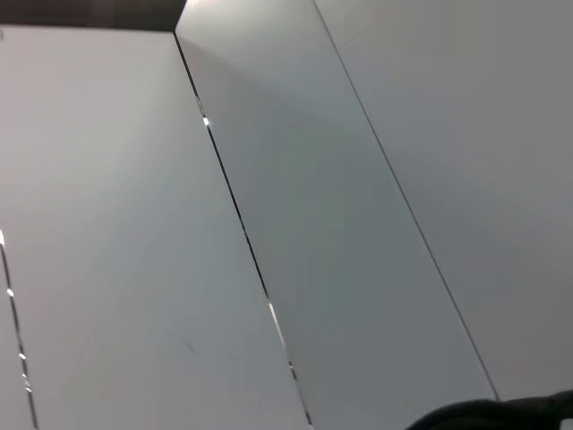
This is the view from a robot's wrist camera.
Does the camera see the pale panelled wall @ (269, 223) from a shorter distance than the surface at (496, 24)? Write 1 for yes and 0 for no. 0
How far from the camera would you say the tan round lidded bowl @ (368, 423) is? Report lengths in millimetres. Not found.
